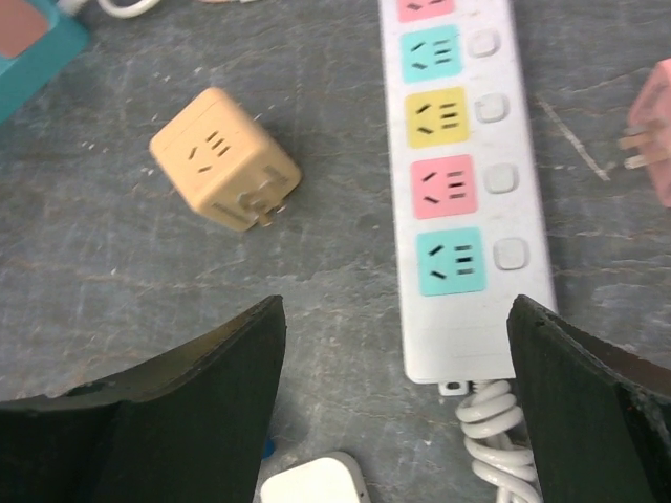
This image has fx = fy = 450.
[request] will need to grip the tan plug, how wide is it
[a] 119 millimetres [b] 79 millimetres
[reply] b
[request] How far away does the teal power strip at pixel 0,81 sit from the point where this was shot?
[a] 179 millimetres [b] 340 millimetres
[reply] b
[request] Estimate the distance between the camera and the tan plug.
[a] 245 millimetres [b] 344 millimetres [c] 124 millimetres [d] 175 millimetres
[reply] a
